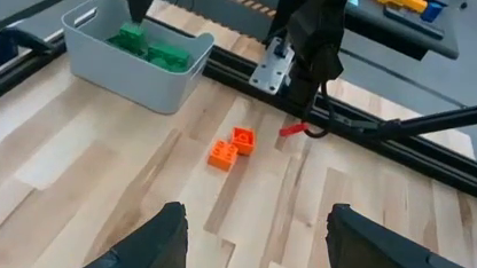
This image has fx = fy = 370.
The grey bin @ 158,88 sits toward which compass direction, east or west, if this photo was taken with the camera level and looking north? west
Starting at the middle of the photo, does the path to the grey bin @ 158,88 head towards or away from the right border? away from
